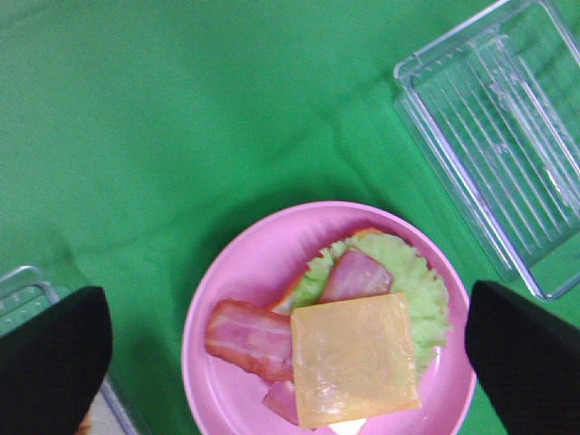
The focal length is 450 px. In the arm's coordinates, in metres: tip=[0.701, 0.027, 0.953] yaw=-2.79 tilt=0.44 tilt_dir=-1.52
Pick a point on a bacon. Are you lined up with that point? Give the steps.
Bacon: at (248, 335)
Spot straight below the gripper: (244, 256)
Gap right in the picture ≈ 0.004 m
Gap up in the picture ≈ -0.055 m
Picture right, in the arm's axes = (cos(yaw), sin(yaw)) = (cos(-2.79), sin(-2.79)) = (-0.939, -0.344)
Picture up, in the arm's axes = (-sin(yaw), cos(yaw)) = (0.344, -0.939)
Move = gap right × picture right + gap up × picture up = 0.004 × (-0.939, -0.344) + (-0.055) × (0.344, -0.939) = (-0.023, 0.050) m
Target = tip + move = (0.701, 0.027) + (-0.023, 0.050) = (0.678, 0.077) m
Length of the move = √((-0.023)² + 0.050²) = 0.055 m
Lined up (within 0.02 m)? 0.055 ≥ 0.02, so no
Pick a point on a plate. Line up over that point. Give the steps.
Plate: at (258, 265)
Spot straight below the gripper: (244, 256)
Gap right in the picture ≈ 0.011 m
Gap up in the picture ≈ -0.007 m
Picture right, in the arm's axes = (cos(yaw), sin(yaw)) = (cos(-2.79), sin(-2.79)) = (-0.939, -0.344)
Picture up, in the arm's axes = (-sin(yaw), cos(yaw)) = (0.344, -0.939)
Move = gap right × picture right + gap up × picture up = 0.011 × (-0.939, -0.344) + (-0.007) × (0.344, -0.939) = (-0.013, 0.003) m
Target = tip + move = (0.701, 0.027) + (-0.013, 0.003) = (0.688, 0.030) m
Length of the move = √((-0.013)² + 0.003²) = 0.013 m
Lined up to begin with (within 0.02 m)? 0.013 < 0.02, so yes
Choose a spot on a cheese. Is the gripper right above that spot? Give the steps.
Cheese: at (353, 358)
Spot straight below the gripper: (244, 256)
Gap right in the picture ≈ 0.077 m
Gap up in the picture ≈ -0.070 m
Picture right, in the arm's axes = (cos(yaw), sin(yaw)) = (cos(-2.79), sin(-2.79)) = (-0.939, -0.344)
Picture up, in the arm's axes = (-sin(yaw), cos(yaw)) = (0.344, -0.939)
Move = gap right × picture right + gap up × picture up = 0.077 × (-0.939, -0.344) + (-0.070) × (0.344, -0.939) = (-0.096, 0.039) m
Target = tip + move = (0.701, 0.027) + (-0.096, 0.039) = (0.605, 0.066) m
Length of the move = √((-0.096)² + 0.039²) = 0.104 m
Lined up (within 0.02 m)? 0.104 ≥ 0.02, so no
